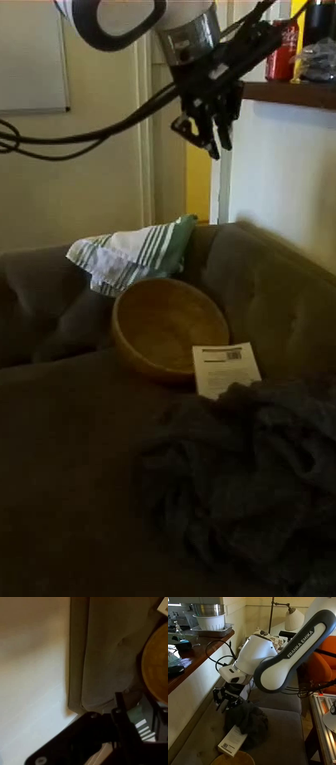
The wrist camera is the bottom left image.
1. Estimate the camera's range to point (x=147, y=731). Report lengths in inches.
19 inches
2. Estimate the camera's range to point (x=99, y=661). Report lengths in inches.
20 inches
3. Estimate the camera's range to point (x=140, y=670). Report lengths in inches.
22 inches
